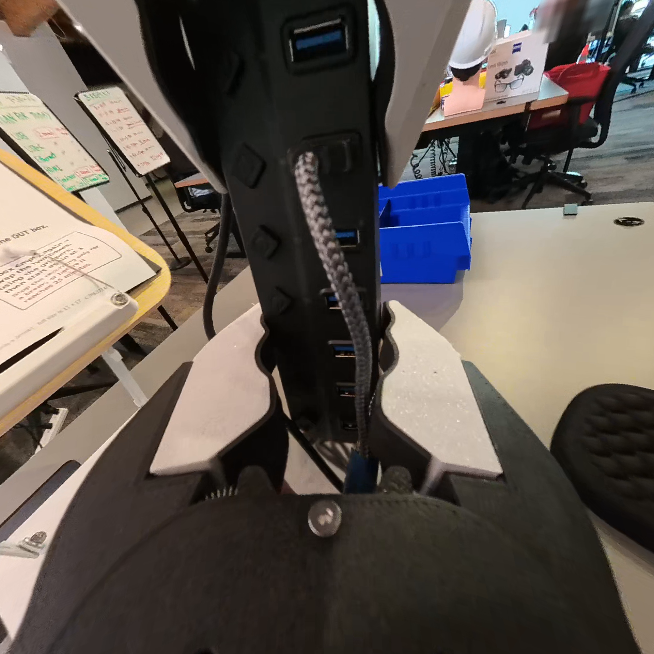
Say which is more distant from the camera: the table at (552,293) or the black hub at (290,249). Tell me briefly. That would be the table.
How far does the camera sit from point (317,121)? A rough figure will do. Tell me briefly. I'd estimate 72 mm.
How far into the scene is point (573,595), counting from the camera? A rough figure will do. Tell me briefly. The camera is 43 mm from point (573,595).
Is point (425,203) farther from the camera than point (477,27), or is it the other way around? Tell me briefly. Point (477,27) is the more distant one.
nearer the camera? point (266,152) or point (2,58)
Tell me briefly. Point (266,152) is nearer the lens.
How far away does point (482,183) sit from the point where this was shot? A rough figure will do. Tell me briefly. Looks like 2352 mm.
